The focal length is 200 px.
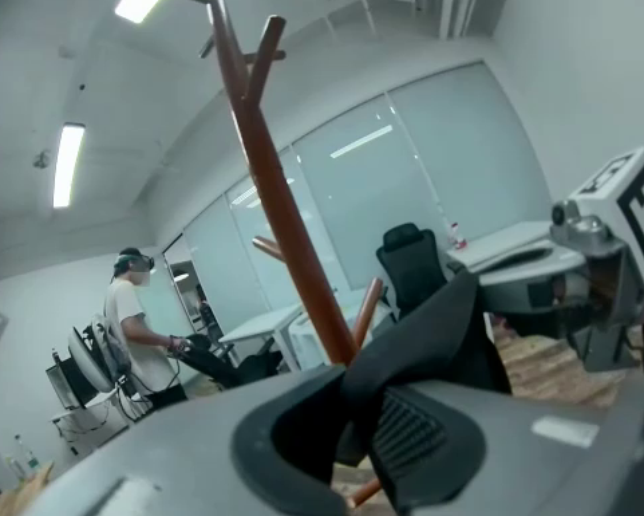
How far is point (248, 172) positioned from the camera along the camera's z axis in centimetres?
233.4

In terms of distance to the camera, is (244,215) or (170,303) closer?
(244,215)

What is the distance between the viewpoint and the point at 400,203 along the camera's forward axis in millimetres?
1771

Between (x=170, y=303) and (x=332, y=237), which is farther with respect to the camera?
(x=170, y=303)

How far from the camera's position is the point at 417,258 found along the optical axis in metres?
1.588

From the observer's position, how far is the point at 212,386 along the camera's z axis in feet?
8.787

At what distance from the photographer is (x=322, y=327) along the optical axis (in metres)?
0.185

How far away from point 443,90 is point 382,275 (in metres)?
1.974

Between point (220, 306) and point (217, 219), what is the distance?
129.9cm

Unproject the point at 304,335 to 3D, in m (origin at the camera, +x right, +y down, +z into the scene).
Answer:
(-0.125, 0.525, 1.315)

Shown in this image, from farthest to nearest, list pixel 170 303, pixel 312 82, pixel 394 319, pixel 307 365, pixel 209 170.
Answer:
1. pixel 170 303
2. pixel 209 170
3. pixel 312 82
4. pixel 394 319
5. pixel 307 365

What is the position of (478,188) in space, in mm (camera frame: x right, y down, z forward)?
(1407, -663, 1478)

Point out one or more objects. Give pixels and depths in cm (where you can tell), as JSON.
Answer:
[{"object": "garment", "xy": [447, 334]}, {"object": "coat rack", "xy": [271, 172], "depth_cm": 18.5}]

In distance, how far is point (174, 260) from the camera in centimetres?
342.7

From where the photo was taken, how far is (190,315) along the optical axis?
3524 millimetres

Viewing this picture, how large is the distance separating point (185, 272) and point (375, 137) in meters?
3.659

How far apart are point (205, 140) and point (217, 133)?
0.253 meters

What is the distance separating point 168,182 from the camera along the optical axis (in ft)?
9.765
